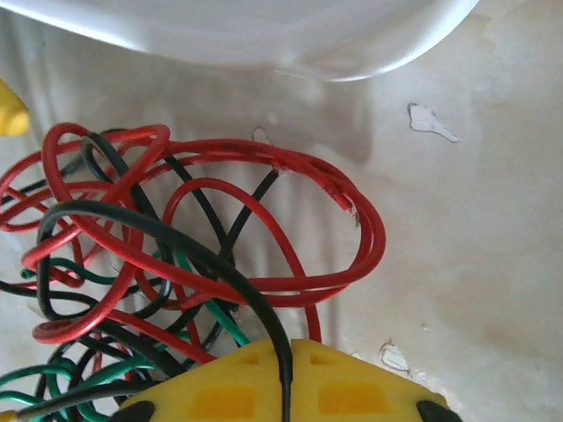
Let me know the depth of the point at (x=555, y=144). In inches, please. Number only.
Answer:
4.0
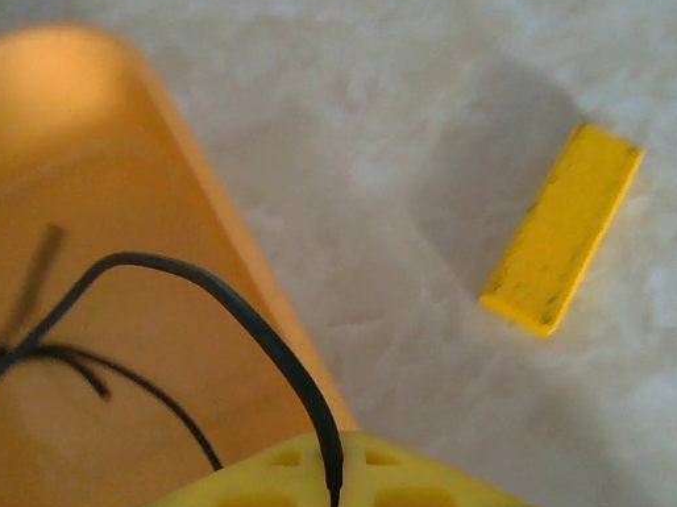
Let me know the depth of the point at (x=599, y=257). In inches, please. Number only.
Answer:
8.6
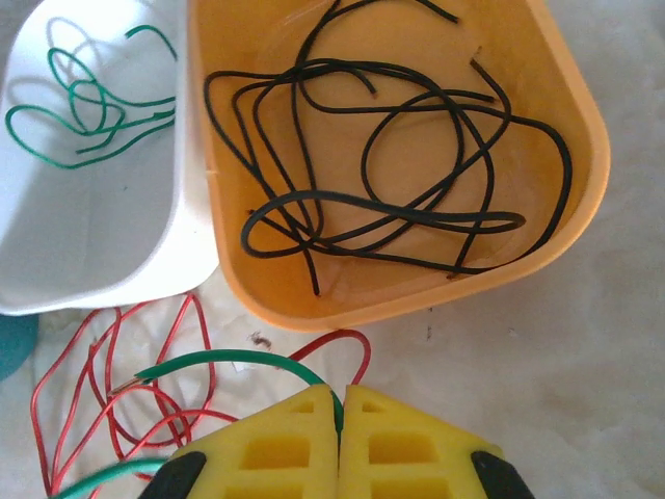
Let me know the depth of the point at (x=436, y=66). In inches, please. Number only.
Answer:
9.5
